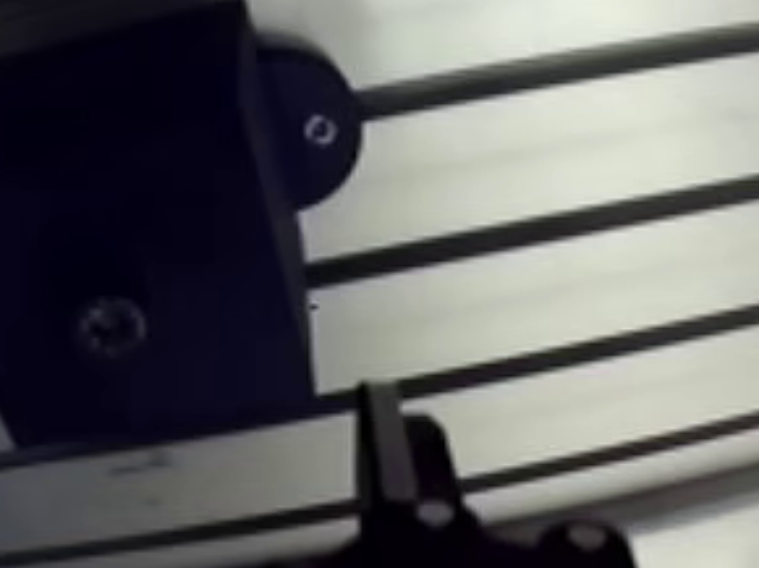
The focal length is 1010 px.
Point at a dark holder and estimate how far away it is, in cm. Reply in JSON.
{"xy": [124, 163], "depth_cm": 19.5}
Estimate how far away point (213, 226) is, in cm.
20.3
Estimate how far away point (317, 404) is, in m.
0.327
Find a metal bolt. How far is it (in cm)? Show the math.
Position in the image: (111, 320)
Edges: (77, 327), (147, 327)
Size in pixels = 147 − 77 = 70 px
Actual size ≈ 1.5 cm
Distance = focal length × actual size ÷ size in pixels = 1010 × 1.5 ÷ 70 = 21.6 cm
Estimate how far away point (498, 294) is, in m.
0.302
